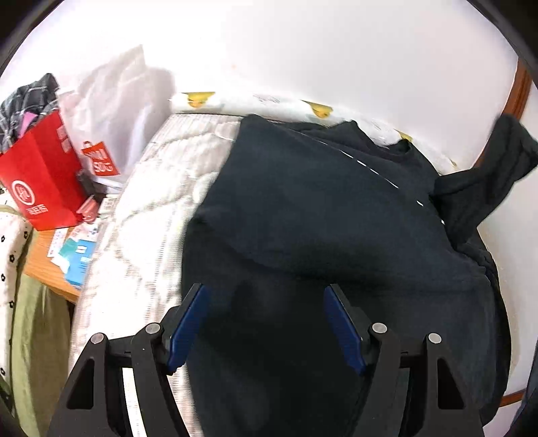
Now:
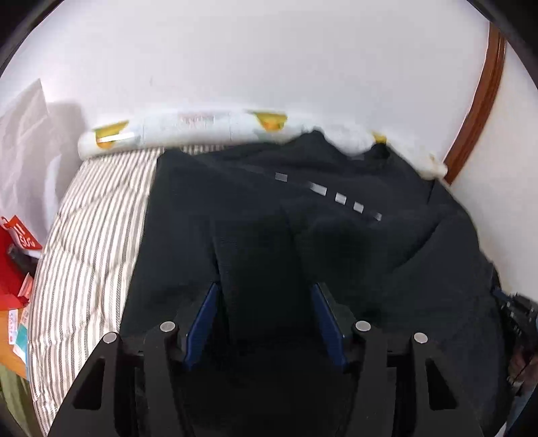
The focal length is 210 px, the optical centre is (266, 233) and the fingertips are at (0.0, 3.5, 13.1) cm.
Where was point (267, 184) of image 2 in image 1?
[326, 149]
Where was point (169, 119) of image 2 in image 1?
[246, 96]
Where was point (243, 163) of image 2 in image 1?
[305, 133]
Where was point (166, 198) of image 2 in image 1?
[246, 144]
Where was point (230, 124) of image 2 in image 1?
[290, 107]
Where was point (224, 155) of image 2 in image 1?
[289, 126]
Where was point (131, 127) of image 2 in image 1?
[216, 96]
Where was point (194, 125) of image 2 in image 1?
[265, 104]
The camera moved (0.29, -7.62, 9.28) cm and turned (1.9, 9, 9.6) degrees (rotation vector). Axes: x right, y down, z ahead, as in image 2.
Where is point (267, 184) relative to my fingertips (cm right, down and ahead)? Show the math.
Same point in image 1: (326, 149)
Lens distortion: too large to triangulate
Depth ≈ 18.5 cm
Right of the camera = (x - centre x) · depth / focal length = (267 - 266) · 18.5 / 210 = 0.1 cm
Down from the camera = (y - centre y) · depth / focal length = (184 - 233) · 18.5 / 210 = -4.3 cm
From the fingertips = (right, down, depth) - fingertips = (0.1, -4.3, 18.5) - (0.0, 3.5, 13.1) = (0.1, -7.8, 5.4) cm
Is that point where the fingertips would close? no
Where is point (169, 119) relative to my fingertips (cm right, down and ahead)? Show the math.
Same point in image 1: (246, 96)
Lens distortion: too large to triangulate
Depth ≈ 23.5 cm
Right of the camera ≈ -13.3 cm
Down from the camera ≈ -15.6 cm
From the fingertips = (right, down, depth) - fingertips = (-13.3, -15.6, 23.5) - (0.0, 3.5, 13.1) = (-13.3, -19.1, 10.4) cm
Is that point where the fingertips would close? no
